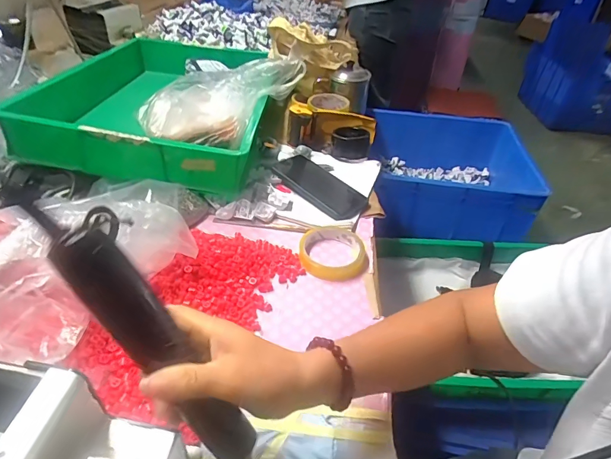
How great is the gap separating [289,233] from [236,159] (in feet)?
0.441

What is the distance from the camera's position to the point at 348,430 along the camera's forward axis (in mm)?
376

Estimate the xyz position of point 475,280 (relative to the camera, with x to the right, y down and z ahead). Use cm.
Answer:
(43.2, 12.9, 101.3)

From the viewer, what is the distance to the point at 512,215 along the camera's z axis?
111.7cm

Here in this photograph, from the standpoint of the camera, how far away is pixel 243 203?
0.625m

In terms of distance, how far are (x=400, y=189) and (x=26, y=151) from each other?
2.689 feet

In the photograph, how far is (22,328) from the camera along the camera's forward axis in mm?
356

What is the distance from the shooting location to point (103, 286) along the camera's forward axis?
0.250m

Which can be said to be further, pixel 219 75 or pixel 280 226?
pixel 219 75

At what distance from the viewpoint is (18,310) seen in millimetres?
357

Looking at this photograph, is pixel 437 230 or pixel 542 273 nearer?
pixel 542 273

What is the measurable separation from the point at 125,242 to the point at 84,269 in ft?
0.657

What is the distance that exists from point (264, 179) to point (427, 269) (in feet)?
1.729

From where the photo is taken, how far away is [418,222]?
1138 millimetres

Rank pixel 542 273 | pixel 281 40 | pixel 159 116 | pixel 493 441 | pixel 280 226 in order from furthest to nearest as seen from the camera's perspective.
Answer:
1. pixel 281 40
2. pixel 493 441
3. pixel 159 116
4. pixel 280 226
5. pixel 542 273

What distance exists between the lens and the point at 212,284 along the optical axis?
1.616ft

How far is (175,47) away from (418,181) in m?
0.752

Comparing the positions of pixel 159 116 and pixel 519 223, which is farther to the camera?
pixel 519 223

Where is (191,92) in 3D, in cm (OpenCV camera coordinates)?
(-22.5, -27.0, 78.0)

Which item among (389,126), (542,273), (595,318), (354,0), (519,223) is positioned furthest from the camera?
(354,0)

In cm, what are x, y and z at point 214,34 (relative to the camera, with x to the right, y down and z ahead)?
(-27.8, -59.6, 120.9)

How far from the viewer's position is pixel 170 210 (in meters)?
0.482

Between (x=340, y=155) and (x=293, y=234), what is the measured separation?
261 mm
